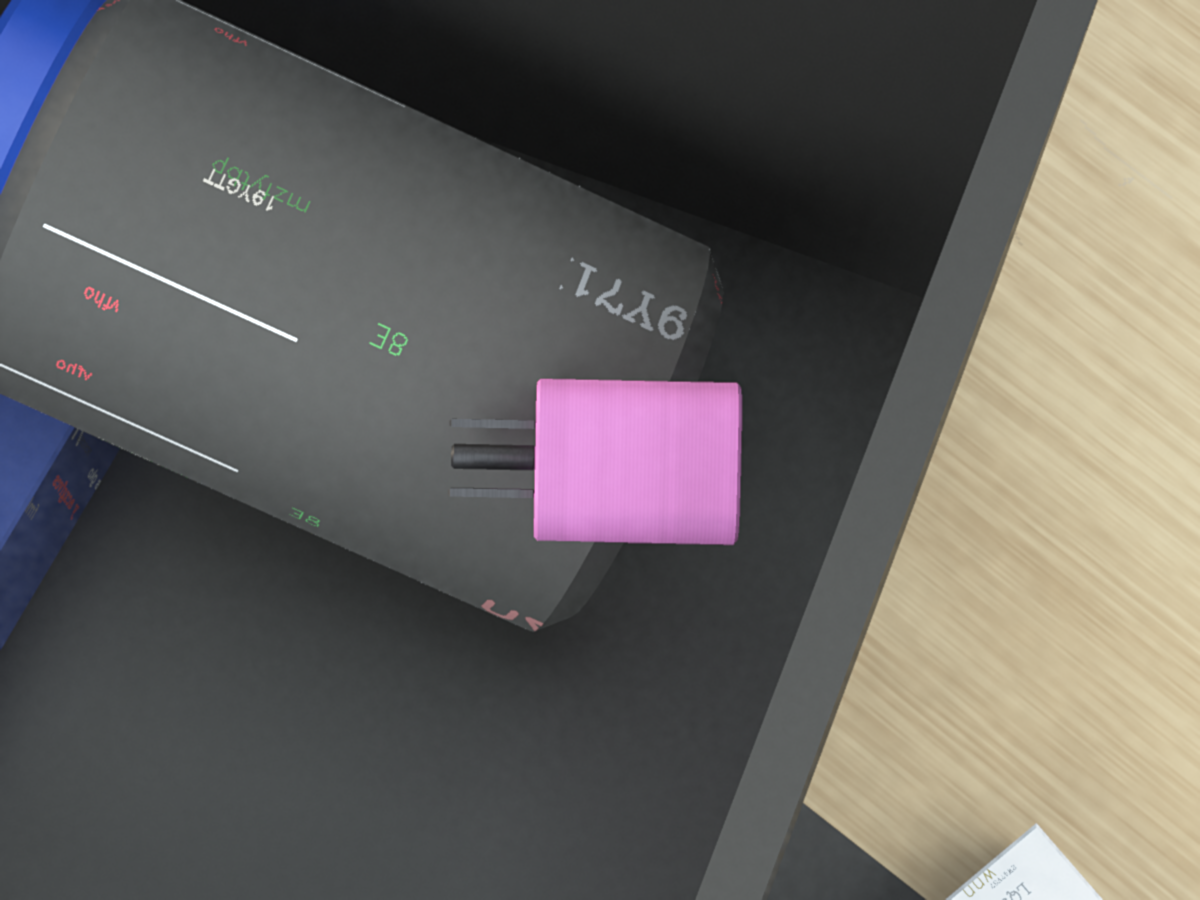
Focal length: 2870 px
Q1. Nearer to camera: the charger at pixel (623, 461), or the surface at (297, 542)? Answer in a sentence.
A1. Looking at the charger at pixel (623, 461) and the surface at (297, 542), the camera sits closer to the charger at pixel (623, 461).

Q2. Let me know the depth of the surface at (157, 117). Answer in a sentence.
A2. The camera is separated from the surface at (157, 117) by 545 millimetres.

Q3. Between the surface at (26, 326) and the surface at (929, 259), which is nearer the lens? Answer in a sentence.
A3. Between the surface at (929, 259) and the surface at (26, 326), the lens is nearest to the surface at (26, 326).

Q4. Tell me if the surface at (597, 852) is nearer to the camera than 340 millimetres.
A4. Nope.

